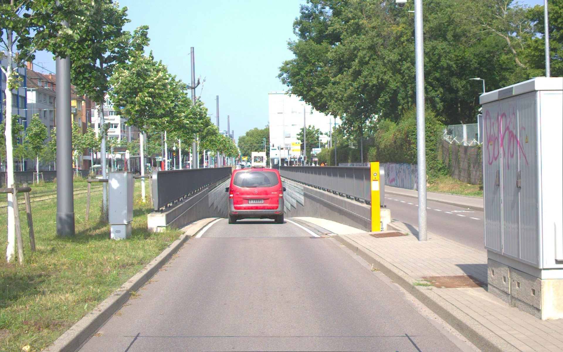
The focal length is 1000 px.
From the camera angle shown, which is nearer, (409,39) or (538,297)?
(538,297)

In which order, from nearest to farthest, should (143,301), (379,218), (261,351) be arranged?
(261,351)
(143,301)
(379,218)

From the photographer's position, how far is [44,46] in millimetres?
16067

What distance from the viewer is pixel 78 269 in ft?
46.9

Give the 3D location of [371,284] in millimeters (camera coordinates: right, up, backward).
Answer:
(1235, -1494, -13453)

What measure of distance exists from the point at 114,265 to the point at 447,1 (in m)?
67.6

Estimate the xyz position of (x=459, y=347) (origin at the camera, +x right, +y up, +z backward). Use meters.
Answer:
(1.57, -1.51, -8.78)

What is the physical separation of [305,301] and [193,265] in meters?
4.84

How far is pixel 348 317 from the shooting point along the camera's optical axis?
10536mm

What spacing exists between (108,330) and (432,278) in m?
5.12

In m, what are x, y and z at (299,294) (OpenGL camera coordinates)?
(0.25, -1.49, -12.39)

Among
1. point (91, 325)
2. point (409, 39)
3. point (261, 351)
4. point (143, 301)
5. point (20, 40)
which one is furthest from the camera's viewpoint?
point (409, 39)

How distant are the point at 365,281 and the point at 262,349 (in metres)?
5.43

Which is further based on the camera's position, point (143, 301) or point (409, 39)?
point (409, 39)

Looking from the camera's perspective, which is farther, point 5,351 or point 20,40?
point 20,40

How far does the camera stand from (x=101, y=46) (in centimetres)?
2483

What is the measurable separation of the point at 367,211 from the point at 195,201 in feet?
29.4

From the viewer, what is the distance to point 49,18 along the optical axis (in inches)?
613

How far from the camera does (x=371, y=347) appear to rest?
28.7 feet

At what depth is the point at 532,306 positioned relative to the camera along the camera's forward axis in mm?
9490

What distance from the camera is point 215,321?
1013 centimetres

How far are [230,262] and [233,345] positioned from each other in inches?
323

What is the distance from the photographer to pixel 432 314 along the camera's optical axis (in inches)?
420
